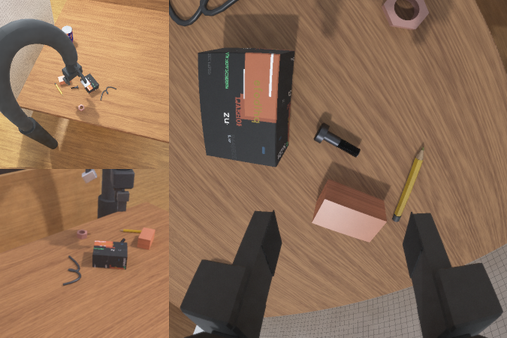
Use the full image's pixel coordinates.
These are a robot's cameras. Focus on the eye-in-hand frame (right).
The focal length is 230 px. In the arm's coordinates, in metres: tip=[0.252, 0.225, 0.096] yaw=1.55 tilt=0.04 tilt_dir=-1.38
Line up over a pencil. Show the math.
Pencil: at (409, 185)
Spot straight below the gripper: (349, 127)
Offset right in the picture ≈ 0.066 m
Offset up in the picture ≈ -0.062 m
Picture right, in the arm's axes = (cos(yaw), sin(yaw)) = (cos(1.55), sin(1.55)) = (0.021, 1.000)
Picture up, in the arm's axes = (-sin(yaw), cos(yaw)) = (-1.000, 0.021)
Move = offset right * picture right + offset up * picture up = 0.066 * (0.021, 1.000) + (-0.062) * (-1.000, 0.021) = (0.063, 0.065) m
Target = tip + move = (0.252, 0.225) + (0.063, 0.065) = (0.315, 0.290) m
Length of the move = sqrt(0.063^2 + 0.065^2) = 0.091 m
Lined up before the move (within 0.02 m)? 0.091 >= 0.02, so no
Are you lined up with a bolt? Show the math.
Bolt: at (335, 140)
Spot straight below the gripper: (349, 127)
Offset right in the picture ≈ -0.012 m
Offset up in the picture ≈ -0.008 m
Picture right, in the arm's axes = (cos(yaw), sin(yaw)) = (cos(1.55), sin(1.55)) = (0.021, 1.000)
Picture up, in the arm's axes = (-sin(yaw), cos(yaw)) = (-1.000, 0.021)
Move = offset right * picture right + offset up * picture up = -0.012 * (0.021, 1.000) + (-0.008) * (-1.000, 0.021) = (0.008, -0.012) m
Target = tip + move = (0.252, 0.225) + (0.008, -0.012) = (0.260, 0.213) m
Length of the move = sqrt(0.008^2 + (-0.012)^2) = 0.014 m
Lined up (within 0.02 m)? 0.014 < 0.02, so yes
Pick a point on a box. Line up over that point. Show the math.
Box: at (246, 103)
Spot straight below the gripper: (349, 127)
Offset right in the picture ≈ -0.080 m
Offset up in the picture ≈ 0.037 m
Picture right, in the arm's axes = (cos(yaw), sin(yaw)) = (cos(1.55), sin(1.55)) = (0.021, 1.000)
Picture up, in the arm's axes = (-sin(yaw), cos(yaw)) = (-1.000, 0.021)
Move = offset right * picture right + offset up * picture up = -0.080 * (0.021, 1.000) + 0.037 * (-1.000, 0.021) = (-0.039, -0.079) m
Target = tip + move = (0.252, 0.225) + (-0.039, -0.079) = (0.213, 0.146) m
Length of the move = sqrt((-0.039)^2 + (-0.079)^2) = 0.088 m
Lined up before the move (within 0.02 m)? 0.088 >= 0.02, so no
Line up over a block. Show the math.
Block: at (349, 211)
Spot straight below the gripper: (349, 127)
Offset right in the picture ≈ 0.004 m
Offset up in the picture ≈ -0.076 m
Picture right, in the arm's axes = (cos(yaw), sin(yaw)) = (cos(1.55), sin(1.55)) = (0.021, 1.000)
Picture up, in the arm's axes = (-sin(yaw), cos(yaw)) = (-1.000, 0.021)
Move = offset right * picture right + offset up * picture up = 0.004 * (0.021, 1.000) + (-0.076) * (-1.000, 0.021) = (0.076, 0.002) m
Target = tip + move = (0.252, 0.225) + (0.076, 0.002) = (0.328, 0.227) m
Length of the move = sqrt(0.076^2 + 0.002^2) = 0.076 m
Lined up before the move (within 0.02 m)? 0.076 >= 0.02, so no
